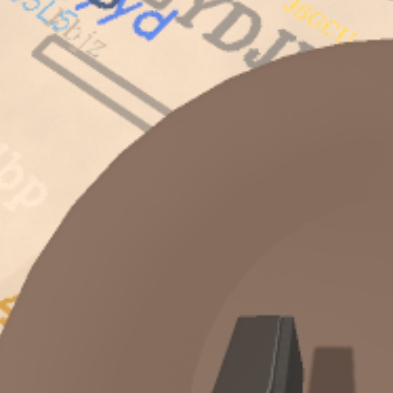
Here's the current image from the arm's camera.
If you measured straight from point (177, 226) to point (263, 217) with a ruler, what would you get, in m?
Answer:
Close to 0.027 m.
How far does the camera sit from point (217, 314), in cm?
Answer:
Depth: 21.5 cm.
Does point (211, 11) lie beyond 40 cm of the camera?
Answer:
no
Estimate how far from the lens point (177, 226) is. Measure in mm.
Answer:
Its depth is about 218 mm.
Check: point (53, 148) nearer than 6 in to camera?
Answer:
no
